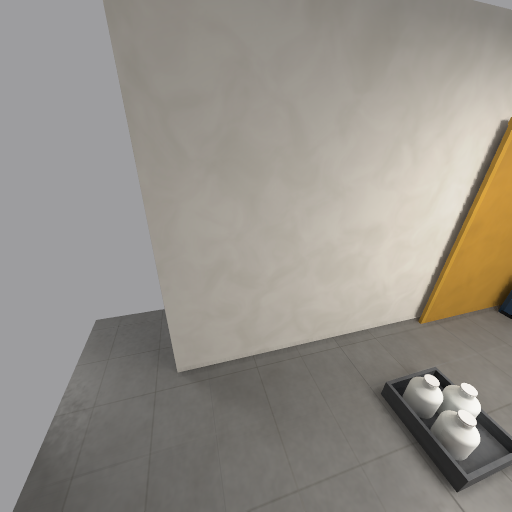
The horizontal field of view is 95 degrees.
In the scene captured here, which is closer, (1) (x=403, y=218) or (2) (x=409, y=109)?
(2) (x=409, y=109)

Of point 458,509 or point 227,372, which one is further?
point 227,372

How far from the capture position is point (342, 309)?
265.4 cm

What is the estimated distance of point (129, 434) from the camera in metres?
1.875

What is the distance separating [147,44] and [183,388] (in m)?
2.575

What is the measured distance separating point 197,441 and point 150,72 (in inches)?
99.87

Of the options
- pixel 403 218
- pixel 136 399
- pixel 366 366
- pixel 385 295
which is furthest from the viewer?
pixel 385 295

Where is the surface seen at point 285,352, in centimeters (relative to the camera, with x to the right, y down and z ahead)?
(33.1, 108.3, 261.9)

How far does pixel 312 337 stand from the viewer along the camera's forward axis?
273.0cm

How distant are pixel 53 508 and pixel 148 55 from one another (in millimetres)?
2800

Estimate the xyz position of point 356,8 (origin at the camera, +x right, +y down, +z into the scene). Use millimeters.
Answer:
(607, -1494, 1408)

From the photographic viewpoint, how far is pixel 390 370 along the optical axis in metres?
2.449

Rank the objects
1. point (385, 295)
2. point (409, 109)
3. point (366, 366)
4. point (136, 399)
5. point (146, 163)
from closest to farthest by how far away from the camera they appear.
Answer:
point (146, 163) → point (409, 109) → point (136, 399) → point (366, 366) → point (385, 295)

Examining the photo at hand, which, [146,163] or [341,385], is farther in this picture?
[341,385]

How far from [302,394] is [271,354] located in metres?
0.518

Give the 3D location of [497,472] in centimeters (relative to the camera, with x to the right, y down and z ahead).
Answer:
(177.9, 159.4, 171.8)

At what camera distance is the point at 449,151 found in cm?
208.1

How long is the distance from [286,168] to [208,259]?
926mm

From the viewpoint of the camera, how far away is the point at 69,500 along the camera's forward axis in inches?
60.40

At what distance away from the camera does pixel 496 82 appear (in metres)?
1.902

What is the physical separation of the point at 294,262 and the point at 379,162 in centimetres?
109.0

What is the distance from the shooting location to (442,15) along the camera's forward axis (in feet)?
5.122

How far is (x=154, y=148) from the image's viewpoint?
144.0 centimetres
